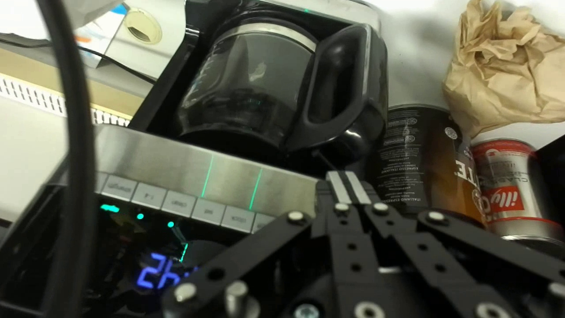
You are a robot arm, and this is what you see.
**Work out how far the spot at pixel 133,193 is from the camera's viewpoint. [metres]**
0.174m

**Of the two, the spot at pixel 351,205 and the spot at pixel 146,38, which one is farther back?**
The spot at pixel 146,38

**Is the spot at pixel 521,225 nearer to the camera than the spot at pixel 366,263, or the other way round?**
The spot at pixel 366,263

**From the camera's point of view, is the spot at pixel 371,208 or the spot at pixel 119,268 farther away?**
The spot at pixel 119,268

